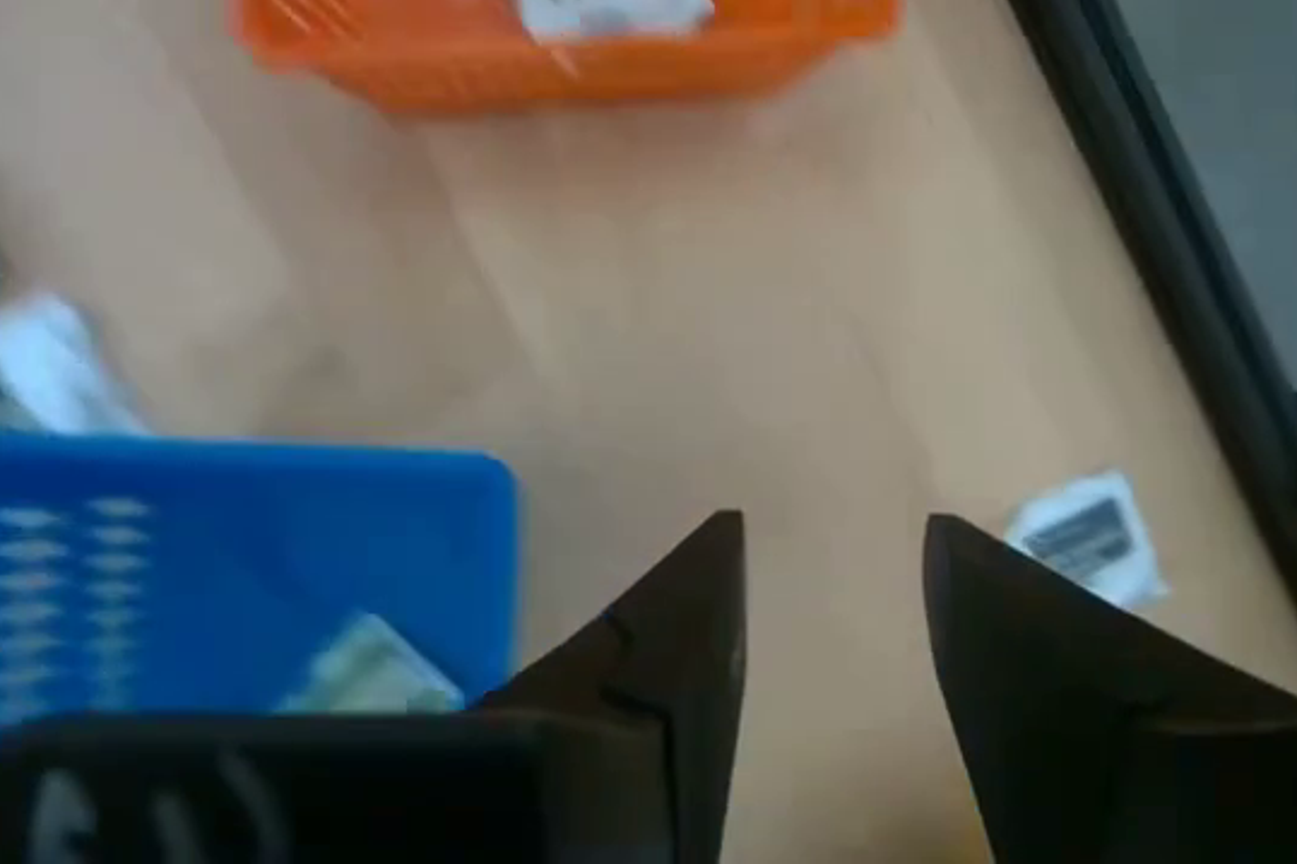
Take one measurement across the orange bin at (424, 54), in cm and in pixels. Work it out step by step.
True size: about 13.3 cm
Opposite edges: (256, 55), (824, 55)
Size in the image = 824 - 256 = 568 px
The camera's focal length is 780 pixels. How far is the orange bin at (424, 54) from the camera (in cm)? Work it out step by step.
Distance from the camera = focal length * true size / size in the image = 780 * 13.3 / 568 = 18.3 cm
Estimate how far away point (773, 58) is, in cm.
20.5
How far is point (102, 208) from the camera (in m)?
0.210
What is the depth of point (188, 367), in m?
0.212
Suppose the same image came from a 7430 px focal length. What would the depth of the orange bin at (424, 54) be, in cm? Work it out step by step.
Distance from the camera = focal length * true size / size in the image = 7430 * 13.3 / 568 = 174.0 cm
